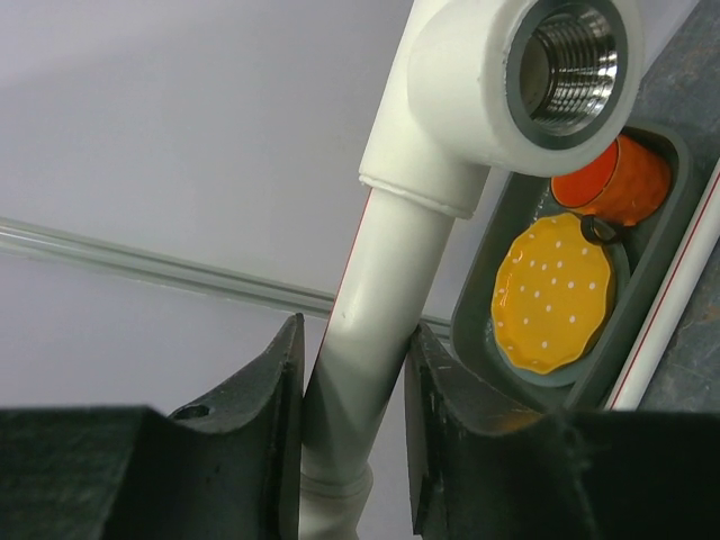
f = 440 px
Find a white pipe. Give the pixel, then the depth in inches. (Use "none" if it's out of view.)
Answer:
(x=360, y=338), 4.9 in
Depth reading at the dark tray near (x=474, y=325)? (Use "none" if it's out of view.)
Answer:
Roughly 25.7 in.
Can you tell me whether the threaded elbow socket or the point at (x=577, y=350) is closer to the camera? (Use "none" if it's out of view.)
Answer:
Should be the threaded elbow socket.
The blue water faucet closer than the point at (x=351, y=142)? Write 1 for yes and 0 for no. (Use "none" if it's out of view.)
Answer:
none
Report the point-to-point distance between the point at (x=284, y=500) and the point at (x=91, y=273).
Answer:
My estimate is 23.4 in.
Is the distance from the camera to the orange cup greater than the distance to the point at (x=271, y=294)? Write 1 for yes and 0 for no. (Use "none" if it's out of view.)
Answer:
0
